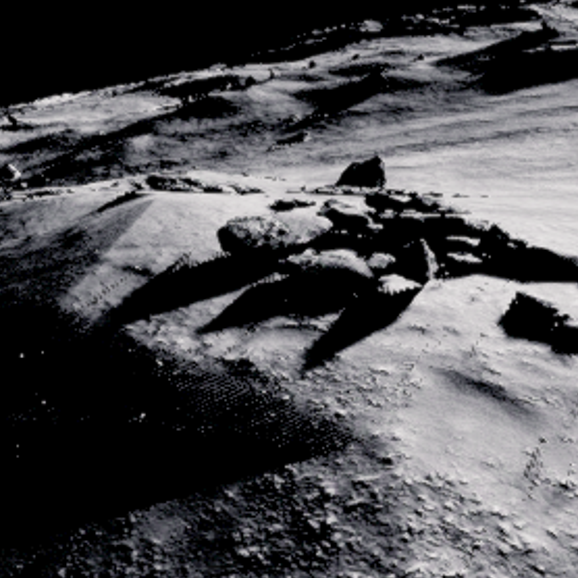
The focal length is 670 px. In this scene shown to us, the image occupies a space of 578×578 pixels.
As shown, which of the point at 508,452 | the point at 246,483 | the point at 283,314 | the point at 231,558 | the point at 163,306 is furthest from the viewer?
the point at 163,306

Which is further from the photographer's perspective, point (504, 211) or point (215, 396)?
point (504, 211)

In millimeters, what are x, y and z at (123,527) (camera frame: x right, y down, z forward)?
(-1256, 1863, 5788)

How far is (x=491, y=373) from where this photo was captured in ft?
21.7

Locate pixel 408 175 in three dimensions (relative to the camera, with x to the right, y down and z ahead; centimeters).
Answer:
(1001, -939, 5324)

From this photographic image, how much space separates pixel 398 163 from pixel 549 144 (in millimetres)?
15566

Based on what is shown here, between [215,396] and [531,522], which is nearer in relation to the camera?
[531,522]

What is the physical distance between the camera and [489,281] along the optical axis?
921 cm

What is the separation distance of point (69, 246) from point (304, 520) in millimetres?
9717

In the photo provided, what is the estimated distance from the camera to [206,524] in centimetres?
547

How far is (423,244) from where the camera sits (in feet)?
27.0

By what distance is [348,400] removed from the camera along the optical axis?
20.5 ft

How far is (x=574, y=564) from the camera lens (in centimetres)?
431

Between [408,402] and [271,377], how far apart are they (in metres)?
1.45

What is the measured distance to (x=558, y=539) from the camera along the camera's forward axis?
14.8ft

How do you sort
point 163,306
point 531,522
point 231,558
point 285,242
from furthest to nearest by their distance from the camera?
point 285,242 → point 163,306 → point 231,558 → point 531,522

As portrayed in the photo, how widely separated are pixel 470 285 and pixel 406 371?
2.81m

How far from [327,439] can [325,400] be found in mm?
515

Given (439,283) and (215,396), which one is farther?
(439,283)

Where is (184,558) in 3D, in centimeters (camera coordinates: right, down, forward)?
(-71, 193, 524)

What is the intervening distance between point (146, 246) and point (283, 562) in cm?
757

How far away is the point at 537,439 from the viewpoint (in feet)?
18.2

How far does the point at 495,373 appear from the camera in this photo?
21.7 ft
